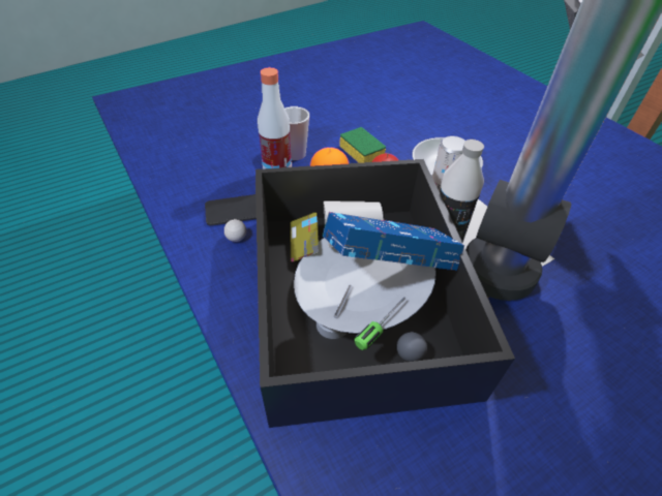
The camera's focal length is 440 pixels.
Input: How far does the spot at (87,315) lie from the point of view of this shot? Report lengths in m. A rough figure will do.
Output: approx. 1.43 metres
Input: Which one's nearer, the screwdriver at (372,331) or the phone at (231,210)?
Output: the screwdriver
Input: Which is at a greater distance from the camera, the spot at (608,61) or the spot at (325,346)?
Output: the spot at (325,346)
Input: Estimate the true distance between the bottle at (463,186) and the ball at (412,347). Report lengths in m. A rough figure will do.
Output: approx. 0.26 metres
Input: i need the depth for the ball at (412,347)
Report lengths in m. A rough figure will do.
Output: approx. 0.62 metres
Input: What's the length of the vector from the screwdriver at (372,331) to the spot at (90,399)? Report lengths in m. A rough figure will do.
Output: approx. 1.03 metres
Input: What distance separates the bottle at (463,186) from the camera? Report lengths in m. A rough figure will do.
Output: approx. 0.69 metres
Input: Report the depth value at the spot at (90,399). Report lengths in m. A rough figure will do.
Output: approx. 1.24 metres
